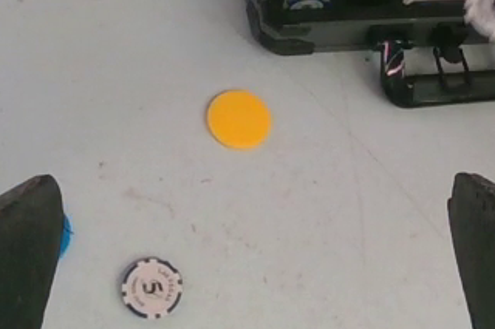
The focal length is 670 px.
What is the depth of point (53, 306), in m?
0.431
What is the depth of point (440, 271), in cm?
50.0
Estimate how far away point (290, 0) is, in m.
0.520
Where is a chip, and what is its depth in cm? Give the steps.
Pixel: (150, 281)
Endpoints: (142, 317), (161, 260)
Apparent size = sqrt((161 - 142)^2 + (317 - 260)^2) = 60 px
True size ≈ 3.9 cm
Distance from the camera = focal length * true size / apparent size = 670 * 3.9 / 60 = 43.5 cm
